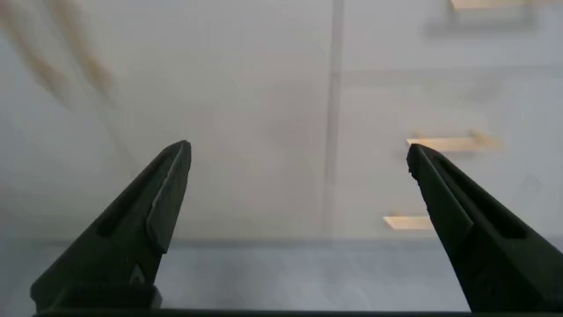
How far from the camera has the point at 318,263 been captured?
0.717 meters

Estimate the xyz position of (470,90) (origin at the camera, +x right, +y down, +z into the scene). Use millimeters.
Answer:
(314, -113, 474)

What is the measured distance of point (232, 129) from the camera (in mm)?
530

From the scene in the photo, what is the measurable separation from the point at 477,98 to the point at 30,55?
71.0 cm

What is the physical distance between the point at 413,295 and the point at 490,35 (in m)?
0.549

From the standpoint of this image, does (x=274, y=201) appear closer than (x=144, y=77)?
No

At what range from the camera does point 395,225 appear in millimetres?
729

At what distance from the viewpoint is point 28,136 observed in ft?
1.737

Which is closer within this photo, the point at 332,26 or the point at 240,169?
the point at 332,26

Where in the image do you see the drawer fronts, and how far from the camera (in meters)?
[493,105], 0.495 meters

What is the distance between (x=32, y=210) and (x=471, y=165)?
0.998m

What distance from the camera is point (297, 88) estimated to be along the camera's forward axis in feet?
1.546

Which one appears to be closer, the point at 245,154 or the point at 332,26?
the point at 332,26

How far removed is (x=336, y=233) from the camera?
0.768 m

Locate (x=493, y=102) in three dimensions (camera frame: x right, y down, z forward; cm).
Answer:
(36.6, -9.6, 49.0)

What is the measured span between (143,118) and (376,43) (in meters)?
0.404

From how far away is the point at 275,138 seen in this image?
545 millimetres

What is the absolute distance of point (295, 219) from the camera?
733 millimetres
